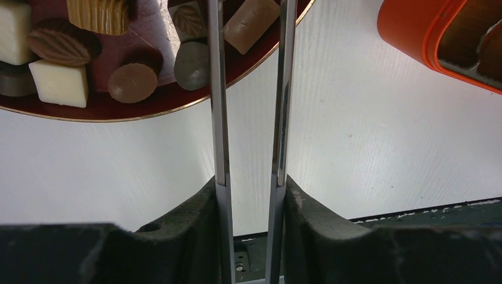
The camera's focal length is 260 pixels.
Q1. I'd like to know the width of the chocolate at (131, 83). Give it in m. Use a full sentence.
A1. The chocolate at (131, 83) is approximately 0.024 m in width.

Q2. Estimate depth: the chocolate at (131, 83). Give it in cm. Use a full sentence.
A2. The chocolate at (131, 83) appears at a camera distance of 16.6 cm.

